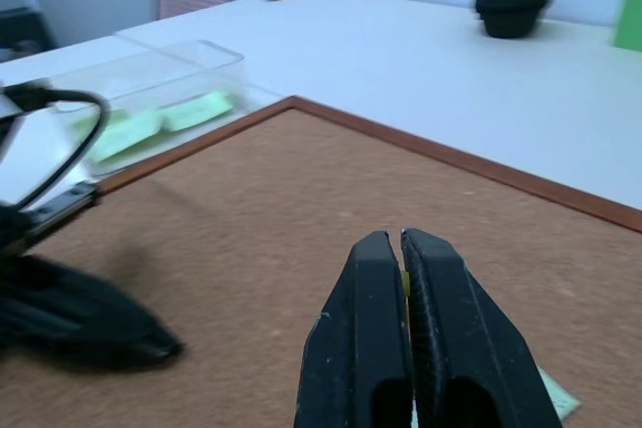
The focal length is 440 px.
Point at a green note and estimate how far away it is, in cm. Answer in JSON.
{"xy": [186, 115], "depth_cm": 37.9}
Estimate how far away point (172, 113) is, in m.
0.368
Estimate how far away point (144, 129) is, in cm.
36.0
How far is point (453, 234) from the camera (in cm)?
23.2
